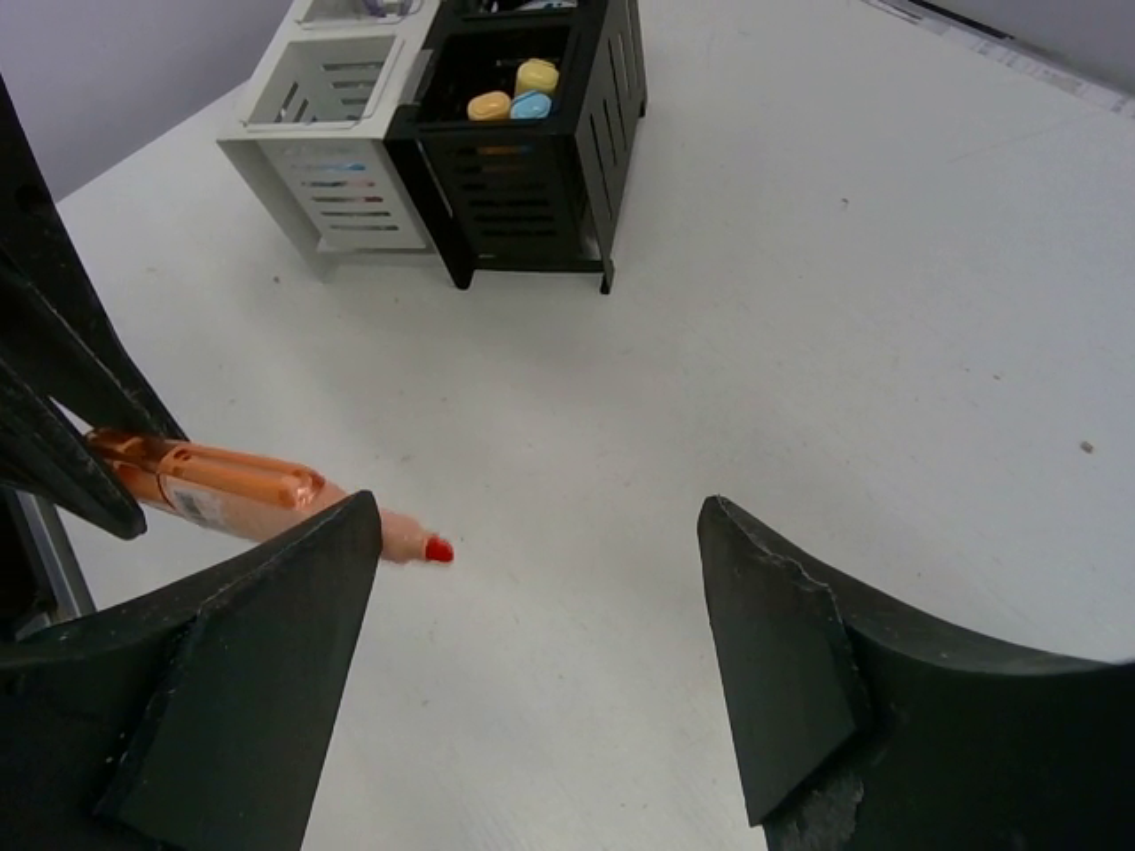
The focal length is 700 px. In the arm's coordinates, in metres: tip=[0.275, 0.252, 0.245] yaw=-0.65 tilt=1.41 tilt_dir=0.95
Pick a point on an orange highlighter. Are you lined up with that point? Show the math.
Orange highlighter: pixel (242, 495)
Going straight down, the gripper lands at: (635, 695)
Error right in the picture ≈ -0.066 m
Error up in the picture ≈ 0.005 m
Picture right, in the arm's axes = (cos(yaw), sin(yaw)) = (cos(-0.65), sin(-0.65)) = (0.796, -0.605)
Picture up, in the arm's axes = (-sin(yaw), cos(yaw)) = (0.605, 0.796)
Move = error right · picture right + error up · picture up = -0.066 · (0.796, -0.605) + 0.005 · (0.605, 0.796) = (-0.050, 0.044) m
Goal = tip + move = (0.275, 0.252) + (-0.050, 0.044) = (0.225, 0.296) m
Length of the move = √((-0.050)² + 0.044²) = 0.067 m
Lined up (within 0.02 m)? 0.067 ≥ 0.02, so no
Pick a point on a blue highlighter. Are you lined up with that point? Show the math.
Blue highlighter: pixel (534, 105)
Going straight down, the gripper lands at: (635, 695)
Error right in the picture ≈ -0.030 m
Error up in the picture ≈ 0.265 m
Picture right, in the arm's axes = (cos(yaw), sin(yaw)) = (cos(-0.65), sin(-0.65)) = (0.796, -0.605)
Picture up, in the arm's axes = (-sin(yaw), cos(yaw)) = (0.605, 0.796)
Move = error right · picture right + error up · picture up = -0.030 · (0.796, -0.605) + 0.265 · (0.605, 0.796) = (0.136, 0.229) m
Goal = tip + move = (0.275, 0.252) + (0.136, 0.229) = (0.411, 0.481) m
Length of the move = √(0.136² + 0.229²) = 0.266 m
Lined up (within 0.02 m)? 0.266 ≥ 0.02, so no
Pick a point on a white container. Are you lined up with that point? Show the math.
White container: pixel (328, 80)
Going straight down, the gripper lands at: (635, 695)
Error right in the picture ≈ -0.175 m
Error up in the picture ≈ 0.363 m
Picture right, in the arm's axes = (cos(yaw), sin(yaw)) = (cos(-0.65), sin(-0.65)) = (0.796, -0.605)
Picture up, in the arm's axes = (-sin(yaw), cos(yaw)) = (0.605, 0.796)
Move = error right · picture right + error up · picture up = -0.175 · (0.796, -0.605) + 0.363 · (0.605, 0.796) = (0.080, 0.395) m
Goal = tip + move = (0.275, 0.252) + (0.080, 0.395) = (0.355, 0.647) m
Length of the move = √(0.080² + 0.395²) = 0.403 m
Lined up (within 0.02 m)? 0.403 ≥ 0.02, so no
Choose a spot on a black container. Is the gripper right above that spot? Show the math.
Black container: pixel (515, 195)
Going straight down, the gripper lands at: (635, 695)
Error right in the picture ≈ -0.052 m
Error up in the picture ≈ 0.262 m
Picture right, in the arm's axes = (cos(yaw), sin(yaw)) = (cos(-0.65), sin(-0.65)) = (0.796, -0.605)
Picture up, in the arm's axes = (-sin(yaw), cos(yaw)) = (0.605, 0.796)
Move = error right · picture right + error up · picture up = -0.052 · (0.796, -0.605) + 0.262 · (0.605, 0.796) = (0.117, 0.240) m
Goal = tip + move = (0.275, 0.252) + (0.117, 0.240) = (0.392, 0.492) m
Length of the move = √(0.117² + 0.240²) = 0.267 m
Lined up (within 0.02 m)? 0.267 ≥ 0.02, so no
